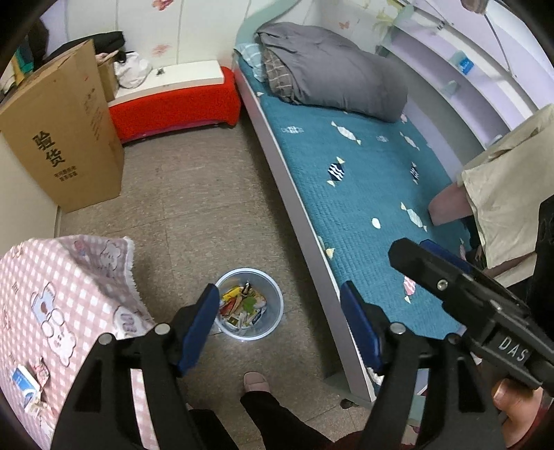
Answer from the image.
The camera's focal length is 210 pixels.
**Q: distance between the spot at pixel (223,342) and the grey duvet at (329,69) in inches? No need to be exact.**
Going straight from the spot at pixel (223,342) to the grey duvet at (329,69) covers 52 inches.

